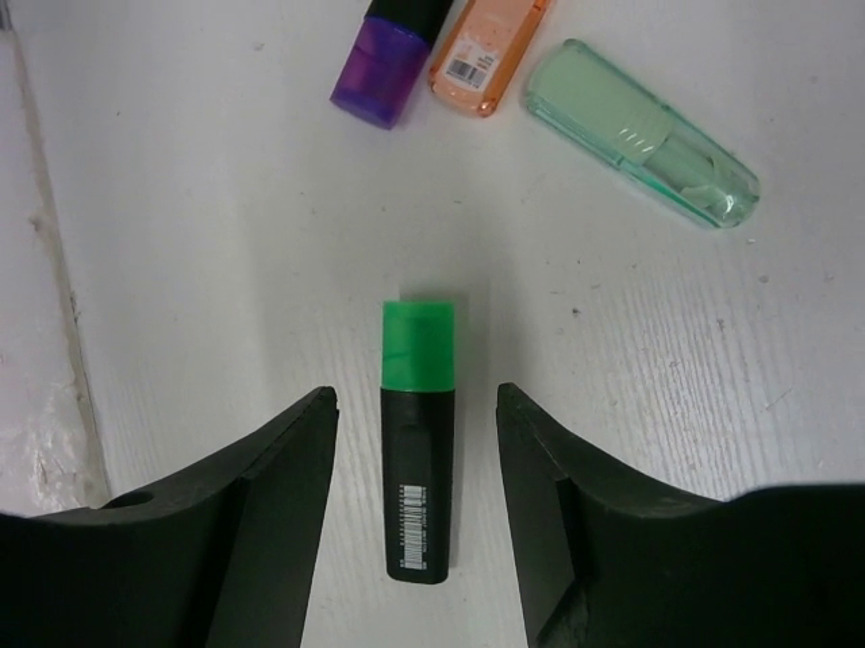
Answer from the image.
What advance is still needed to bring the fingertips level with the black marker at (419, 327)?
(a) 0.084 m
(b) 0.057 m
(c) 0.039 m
c
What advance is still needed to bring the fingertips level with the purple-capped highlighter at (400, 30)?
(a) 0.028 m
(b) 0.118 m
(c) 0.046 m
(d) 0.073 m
b
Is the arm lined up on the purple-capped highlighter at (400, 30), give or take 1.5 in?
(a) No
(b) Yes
a
